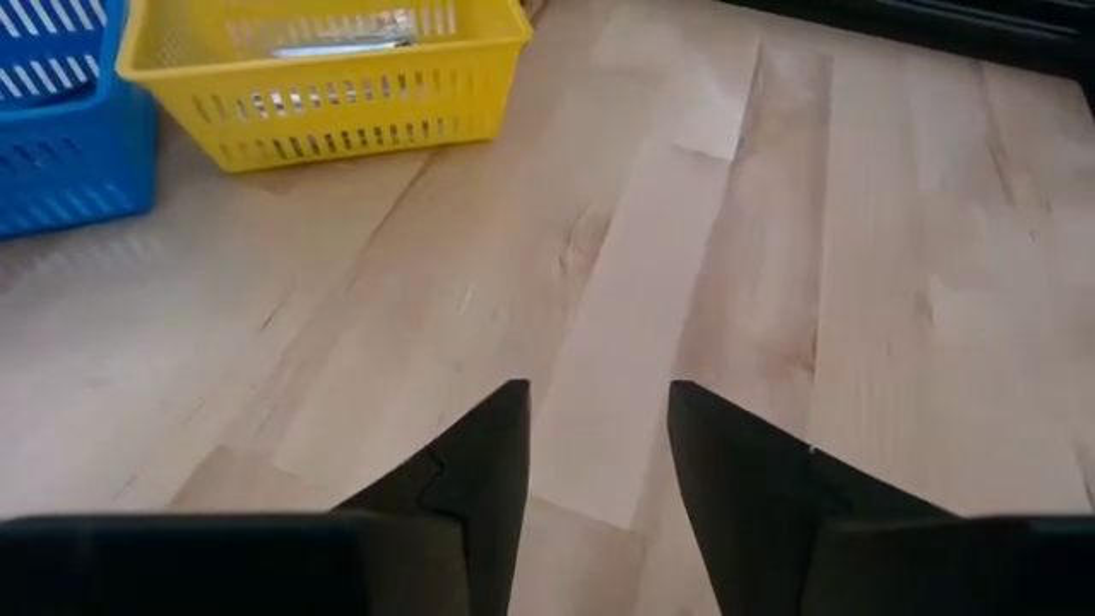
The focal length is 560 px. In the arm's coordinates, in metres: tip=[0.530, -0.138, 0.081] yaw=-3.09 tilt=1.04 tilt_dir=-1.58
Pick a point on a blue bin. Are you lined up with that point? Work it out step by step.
Blue bin: pixel (77, 117)
Going straight down, the gripper lands at: (560, 534)
Offset right in the image ≈ -0.168 m
Offset up in the image ≈ 0.111 m
Image right, in the arm's axes = (cos(yaw), sin(yaw)) = (cos(-3.09), sin(-3.09)) = (-0.999, -0.052)
Image up, in the arm's axes = (-sin(yaw), cos(yaw)) = (0.052, -0.999)
Move = offset right · image right + offset up · image up = -0.168 · (-0.999, -0.052) + 0.111 · (0.052, -0.999) = (0.174, -0.102) m
Goal = tip + move = (0.530, -0.138) + (0.174, -0.102) = (0.704, -0.240) m
Distance to move = √(0.174² + (-0.102)²) = 0.202 m
Lined up (within 0.02 m)? 0.202 ≥ 0.02, so no
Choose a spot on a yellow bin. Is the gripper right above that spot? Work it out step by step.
Yellow bin: pixel (276, 112)
Going straight down, the gripper lands at: (560, 534)
Offset right in the image ≈ -0.119 m
Offset up in the image ≈ 0.148 m
Image right, in the arm's axes = (cos(yaw), sin(yaw)) = (cos(-3.09), sin(-3.09)) = (-0.999, -0.052)
Image up, in the arm's axes = (-sin(yaw), cos(yaw)) = (0.052, -0.999)
Move = offset right · image right + offset up · image up = -0.119 · (-0.999, -0.052) + 0.148 · (0.052, -0.999) = (0.127, -0.142) m
Goal = tip + move = (0.530, -0.138) + (0.127, -0.142) = (0.657, -0.280) m
Distance to move = √(0.127² + (-0.142)²) = 0.191 m
Lined up (within 0.02 m)? 0.191 ≥ 0.02, so no
